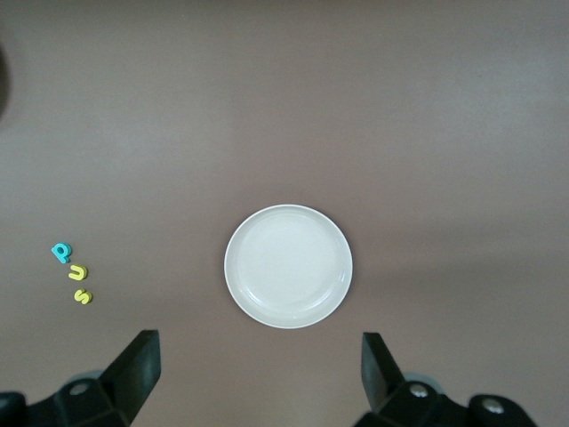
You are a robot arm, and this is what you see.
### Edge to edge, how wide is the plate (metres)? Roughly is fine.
0.20

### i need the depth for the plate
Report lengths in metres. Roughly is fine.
0.55

